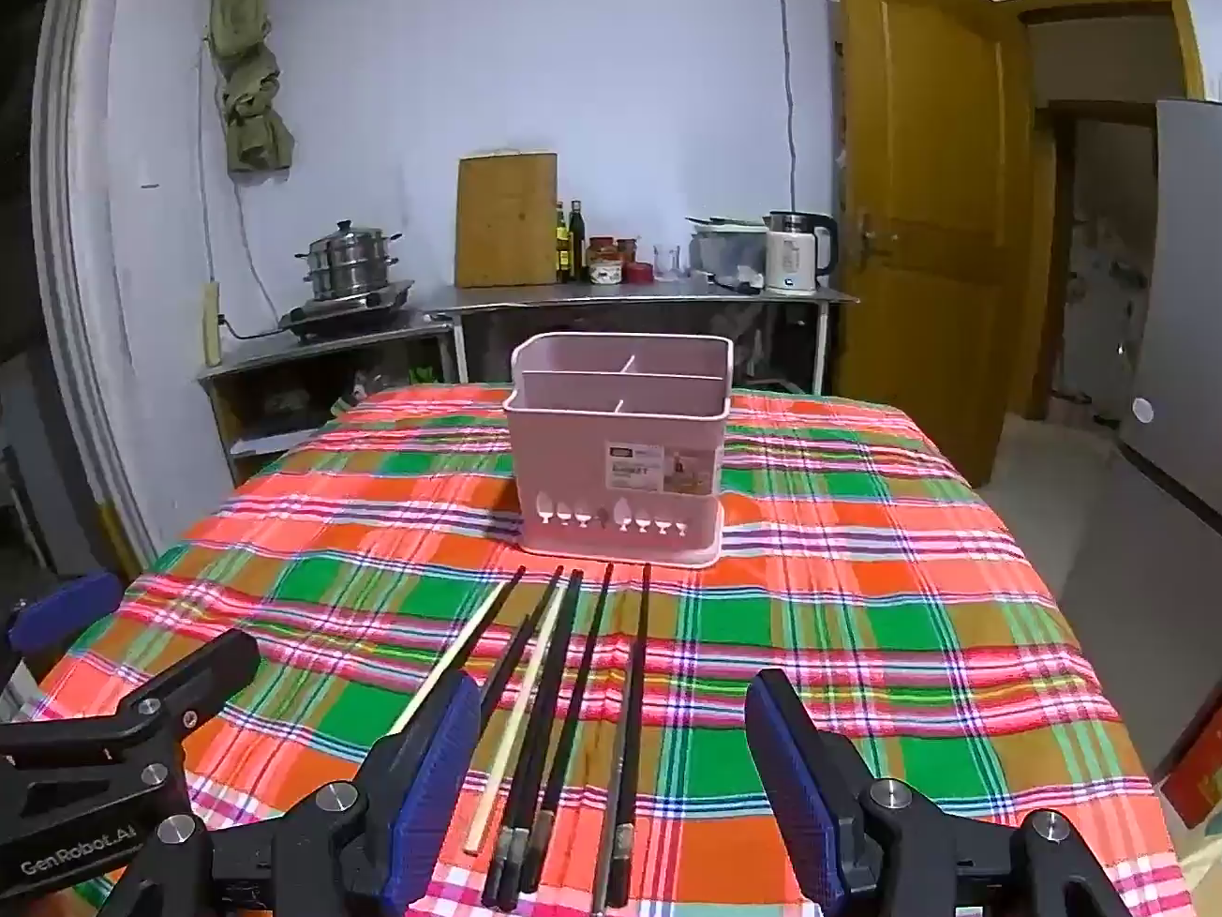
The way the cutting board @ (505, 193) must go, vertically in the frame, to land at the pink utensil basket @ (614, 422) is down.
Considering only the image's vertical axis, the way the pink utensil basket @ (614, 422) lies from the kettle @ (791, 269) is down.
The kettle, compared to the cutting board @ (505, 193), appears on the right side in the image.
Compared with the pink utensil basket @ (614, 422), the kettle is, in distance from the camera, farther.
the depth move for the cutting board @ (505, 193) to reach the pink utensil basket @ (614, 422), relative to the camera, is closer
